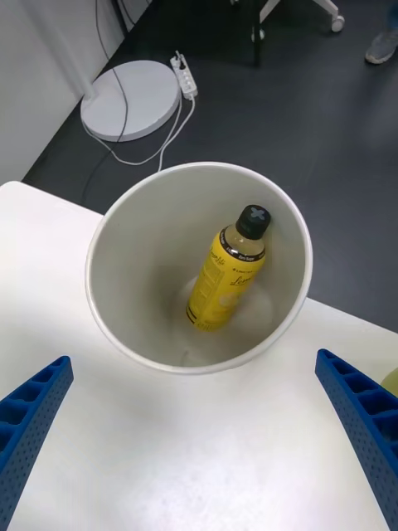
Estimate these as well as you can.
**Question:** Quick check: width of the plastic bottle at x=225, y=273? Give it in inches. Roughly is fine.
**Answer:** 2

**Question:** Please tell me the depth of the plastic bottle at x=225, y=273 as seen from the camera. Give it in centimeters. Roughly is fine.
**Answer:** 36

